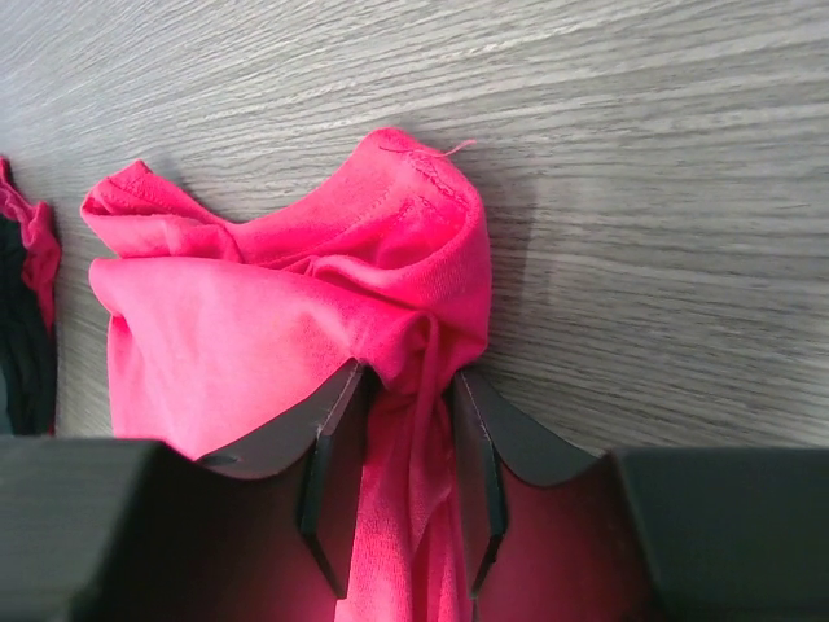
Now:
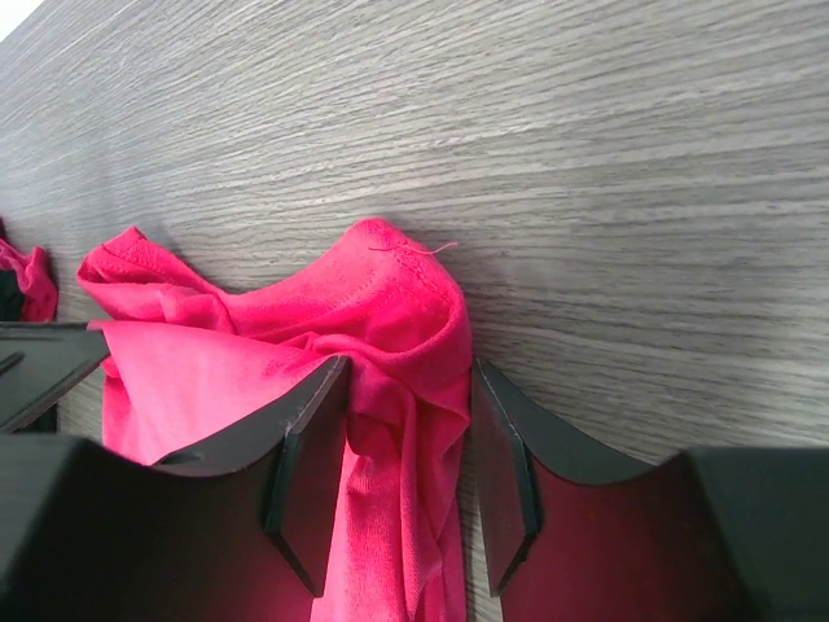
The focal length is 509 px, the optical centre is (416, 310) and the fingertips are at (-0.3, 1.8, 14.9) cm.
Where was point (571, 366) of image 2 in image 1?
[611, 295]
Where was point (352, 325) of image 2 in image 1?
[364, 249]
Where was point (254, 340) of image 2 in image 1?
[256, 266]
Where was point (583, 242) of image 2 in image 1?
[633, 157]
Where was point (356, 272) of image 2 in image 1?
[370, 189]
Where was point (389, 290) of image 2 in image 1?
[403, 207]
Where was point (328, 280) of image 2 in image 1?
[339, 200]
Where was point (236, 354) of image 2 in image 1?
[232, 280]
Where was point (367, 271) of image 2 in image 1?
[381, 187]
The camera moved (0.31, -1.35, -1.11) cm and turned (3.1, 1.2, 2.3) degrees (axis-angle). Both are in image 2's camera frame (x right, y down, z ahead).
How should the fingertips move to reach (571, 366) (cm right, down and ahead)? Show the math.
In image 1: (611, 295)
Lens distortion: small
Without the rotation = (611, 295) rotated by (-3.1, -1.2, -2.3) degrees = (599, 315)
Disparity in y = 315 - 366 = -51 px
Pixels from centre = 315 - 310 = 5 px
Depth = (focal length * move down - pixels from centre * move ahead) / disparity = (509 * (-1.35) - 5 * (-1.11)) / (-51) = (-687.15 - (-5.55)) / (-51) = -681.6 / (-51) = 13.4 cm
Right of the camera = (x - centre x) * depth / focal length = (571 - 416) * 13.4 / 509 = 4.1 cm
Down from the camera = (y - centre y) * depth / focal length = (366 - 310) * 13.4 / 509 = 1.5 cm
Offset = (right, down, depth) - fingertips = (4.1, 1.5, 13.4) - (-0.3, 1.8, 14.9) = (4.4, -0.3, -1.5) cm
Between the fingers? maybe
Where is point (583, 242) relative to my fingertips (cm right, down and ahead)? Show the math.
In image 1: (633, 157)
Lens distortion: small
Without the rotation = (633, 157) rotated by (-3.1, -1.2, -2.3) degrees = (612, 180)
Disparity in y = 180 - 242 = -62 px
Pixels from centre = 180 - 310 = -130 px
Depth = (focal length * move down - pixels from centre * move ahead) / disparity = (509 * (-1.35) - (-130) * (-1.11)) / (-62) = (-687.15 - 144.3) / (-62) = -831.45 / (-62) = 13.4 cm
Right of the camera = (x - centre x) * depth / focal length = (583 - 416) * 13.4 / 509 = 4.4 cm
Down from the camera = (y - centre y) * depth / focal length = (242 - 310) * 13.4 / 509 = -1.8 cm
Offset = (right, down, depth) - fingertips = (4.4, -1.8, 13.4) - (-0.3, 1.8, 14.9) = (4.7, -3.6, -1.5) cm
Between the fingers? no
